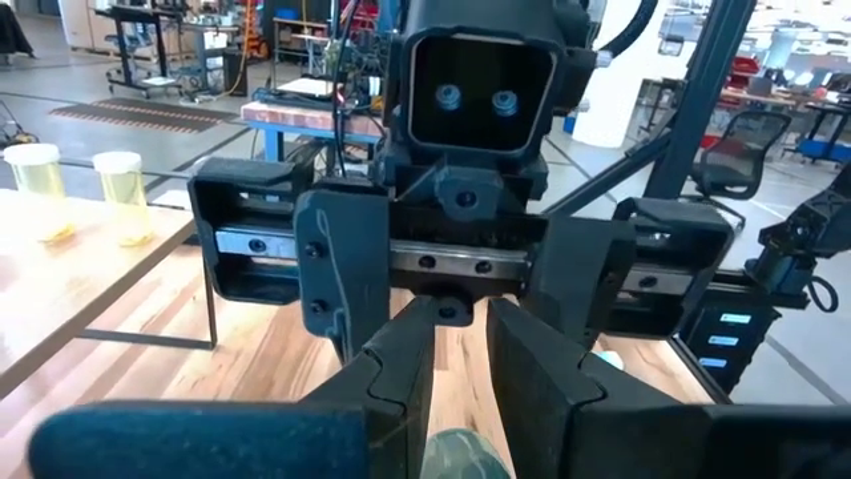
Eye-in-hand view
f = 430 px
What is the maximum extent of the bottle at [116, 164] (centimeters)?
6.6 centimeters.
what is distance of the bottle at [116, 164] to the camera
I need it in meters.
0.289 meters.
